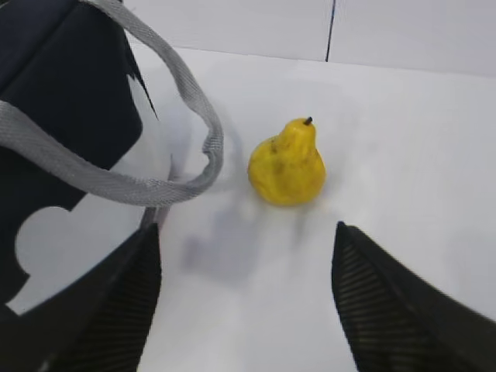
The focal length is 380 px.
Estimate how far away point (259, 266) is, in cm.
33.1
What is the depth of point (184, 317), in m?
0.304
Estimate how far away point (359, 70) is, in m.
0.529
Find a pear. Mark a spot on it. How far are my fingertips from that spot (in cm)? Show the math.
Where the fingertips would meet: pixel (246, 251), depth ≈ 12.1 cm
Pear: pixel (288, 164), depth ≈ 33.7 cm
Ahead = object depth - fingertip depth = 33.7 - 12.1 = 21.6 cm
Right of the fingertips ≈ 3.6 cm
Down from the fingertips ≈ -3.1 cm
Straight-line distance = √(ahead² + right² + down²) = √(21.6² + 3.6² + (-3.1)²) = 22.1 cm
